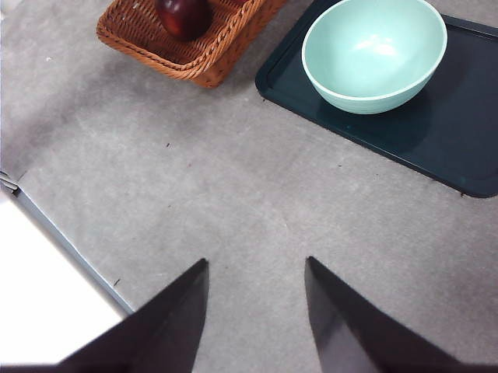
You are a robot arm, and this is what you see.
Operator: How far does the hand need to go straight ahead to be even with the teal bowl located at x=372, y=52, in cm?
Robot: 27.7 cm
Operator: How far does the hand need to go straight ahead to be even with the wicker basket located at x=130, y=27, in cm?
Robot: 39.9 cm
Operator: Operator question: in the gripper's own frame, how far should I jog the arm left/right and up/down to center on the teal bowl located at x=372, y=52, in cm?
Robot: Right 11.8 cm, up 6.9 cm
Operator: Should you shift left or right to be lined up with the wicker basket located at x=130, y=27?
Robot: Left
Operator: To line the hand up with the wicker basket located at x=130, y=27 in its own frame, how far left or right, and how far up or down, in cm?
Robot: Left 16.2 cm, up 9.8 cm
